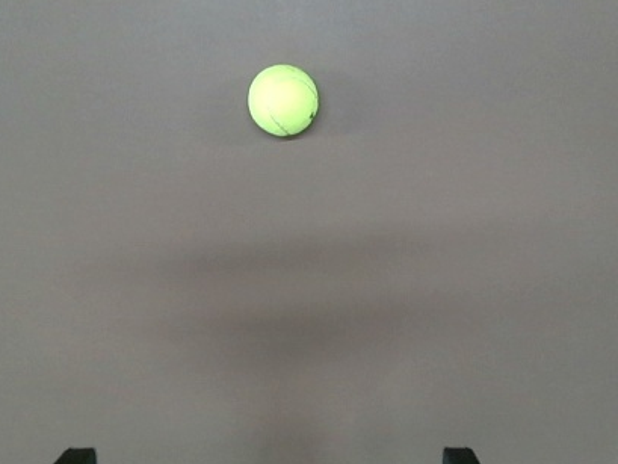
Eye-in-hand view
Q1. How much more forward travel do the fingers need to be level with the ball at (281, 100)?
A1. 38.3 cm

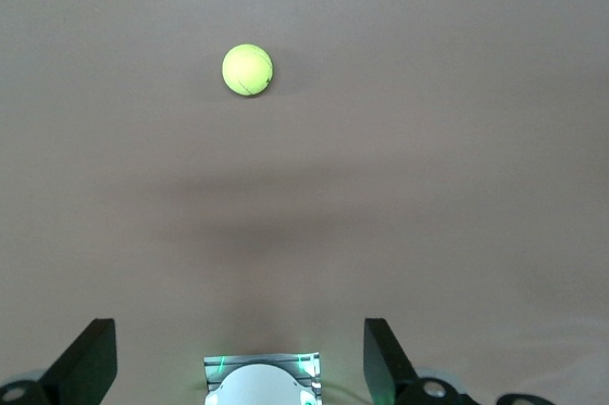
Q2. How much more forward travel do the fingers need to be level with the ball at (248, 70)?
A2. 38.5 cm

